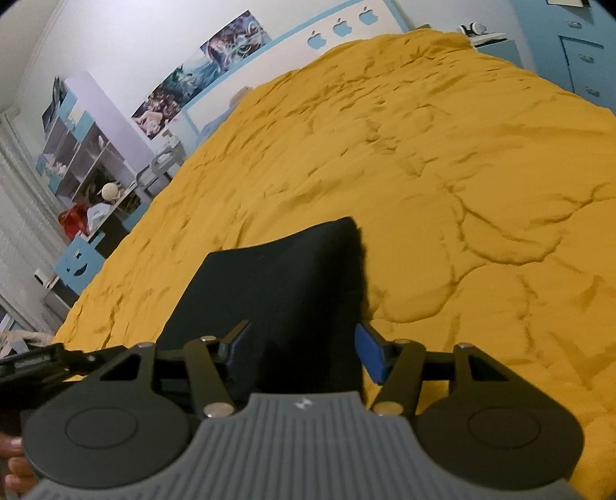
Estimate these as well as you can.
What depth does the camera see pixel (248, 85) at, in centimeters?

Around 156.6 cm.

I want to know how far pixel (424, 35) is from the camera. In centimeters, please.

Around 83.1 cm.

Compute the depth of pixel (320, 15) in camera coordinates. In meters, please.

Around 1.202 m.

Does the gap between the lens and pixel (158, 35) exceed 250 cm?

No.

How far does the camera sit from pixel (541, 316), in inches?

Around 5.3 in.

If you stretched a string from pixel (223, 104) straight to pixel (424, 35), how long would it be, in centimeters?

Around 131.0 cm.

